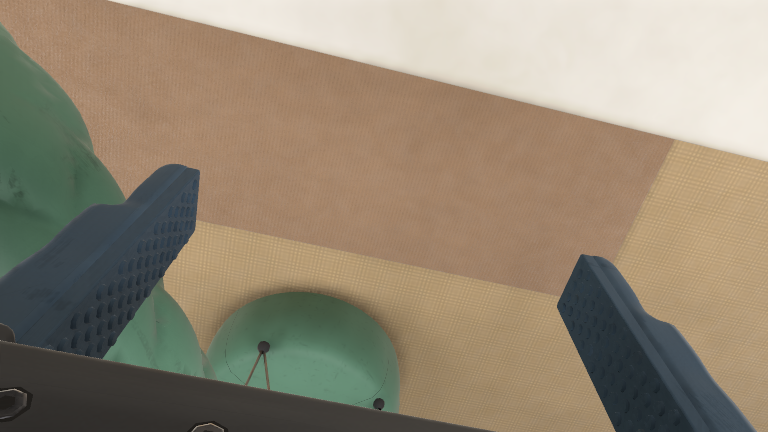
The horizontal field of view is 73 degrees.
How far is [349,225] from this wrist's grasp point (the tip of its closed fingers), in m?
1.13

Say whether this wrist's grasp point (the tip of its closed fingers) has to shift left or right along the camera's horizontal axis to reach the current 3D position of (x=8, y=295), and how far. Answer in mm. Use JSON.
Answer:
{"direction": "left", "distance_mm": 62}

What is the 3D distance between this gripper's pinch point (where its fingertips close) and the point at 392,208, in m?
1.10

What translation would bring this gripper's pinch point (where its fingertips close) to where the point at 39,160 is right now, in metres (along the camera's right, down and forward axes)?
(-0.115, -0.026, 0.018)

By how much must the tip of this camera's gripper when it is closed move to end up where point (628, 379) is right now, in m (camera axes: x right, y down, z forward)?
(0.054, 0.030, -0.034)

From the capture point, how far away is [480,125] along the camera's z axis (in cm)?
116.2

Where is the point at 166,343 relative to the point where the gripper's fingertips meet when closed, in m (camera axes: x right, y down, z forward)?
(-0.092, 0.045, 0.063)

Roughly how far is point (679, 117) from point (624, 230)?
0.99m

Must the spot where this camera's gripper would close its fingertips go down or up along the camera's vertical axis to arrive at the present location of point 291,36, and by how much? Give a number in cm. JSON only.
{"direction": "up", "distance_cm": 12.7}

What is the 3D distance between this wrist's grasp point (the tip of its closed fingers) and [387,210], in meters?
1.10

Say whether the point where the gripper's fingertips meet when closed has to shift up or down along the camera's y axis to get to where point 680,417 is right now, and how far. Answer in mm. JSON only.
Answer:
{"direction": "down", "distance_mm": 31}

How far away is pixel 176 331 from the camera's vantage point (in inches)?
8.72

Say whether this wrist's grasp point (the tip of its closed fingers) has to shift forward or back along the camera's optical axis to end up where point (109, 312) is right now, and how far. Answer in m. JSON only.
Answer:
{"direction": "back", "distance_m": 0.052}

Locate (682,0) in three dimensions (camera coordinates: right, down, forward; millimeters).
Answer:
(191, -138, 333)

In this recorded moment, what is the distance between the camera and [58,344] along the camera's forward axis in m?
0.08

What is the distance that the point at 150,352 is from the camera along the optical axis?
0.21 m

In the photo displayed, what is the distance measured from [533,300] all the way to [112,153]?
1102 millimetres

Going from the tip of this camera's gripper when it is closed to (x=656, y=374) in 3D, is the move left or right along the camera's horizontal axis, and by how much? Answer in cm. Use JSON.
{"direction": "right", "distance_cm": 5.6}

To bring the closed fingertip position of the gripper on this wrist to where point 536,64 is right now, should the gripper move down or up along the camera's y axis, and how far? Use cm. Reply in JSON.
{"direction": "up", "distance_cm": 11.0}

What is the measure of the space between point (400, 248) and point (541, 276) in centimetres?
37.2
